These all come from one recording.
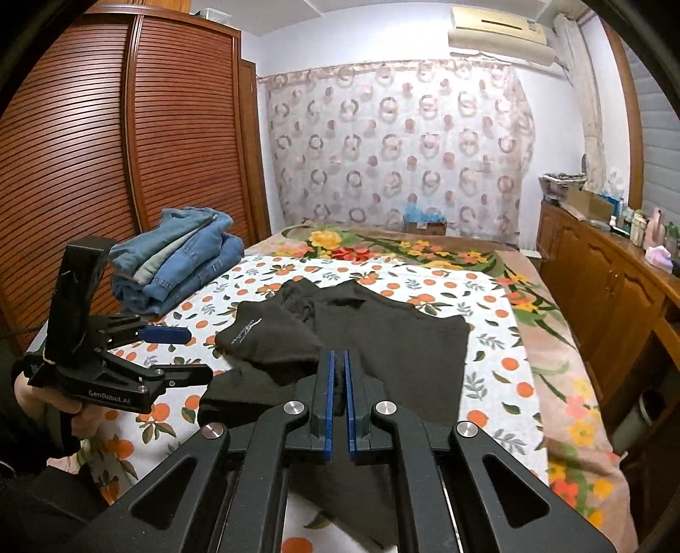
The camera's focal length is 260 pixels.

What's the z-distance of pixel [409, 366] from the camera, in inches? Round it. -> 10 in.
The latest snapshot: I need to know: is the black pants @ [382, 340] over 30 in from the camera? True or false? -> False.
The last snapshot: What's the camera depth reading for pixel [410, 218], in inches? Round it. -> 75 in.
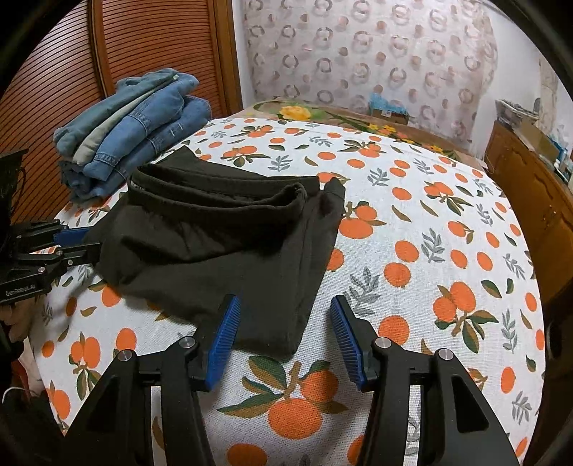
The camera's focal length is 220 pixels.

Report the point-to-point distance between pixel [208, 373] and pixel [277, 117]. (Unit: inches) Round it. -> 48 in.
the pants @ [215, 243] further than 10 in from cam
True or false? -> False.
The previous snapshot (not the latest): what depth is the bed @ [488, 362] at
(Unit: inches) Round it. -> 10 in.
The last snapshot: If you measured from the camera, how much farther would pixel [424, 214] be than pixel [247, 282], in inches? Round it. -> 2 in.
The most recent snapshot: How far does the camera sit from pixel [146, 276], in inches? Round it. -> 5 in.
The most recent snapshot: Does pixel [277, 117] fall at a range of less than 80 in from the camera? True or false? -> True.
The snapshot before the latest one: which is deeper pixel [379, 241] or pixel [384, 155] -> Pixel [384, 155].
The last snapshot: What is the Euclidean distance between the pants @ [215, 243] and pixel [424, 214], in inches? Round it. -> 7 in.
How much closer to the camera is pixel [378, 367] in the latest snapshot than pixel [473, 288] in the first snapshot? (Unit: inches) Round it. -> 12 in.
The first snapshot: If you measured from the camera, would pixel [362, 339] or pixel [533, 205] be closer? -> Pixel [362, 339].
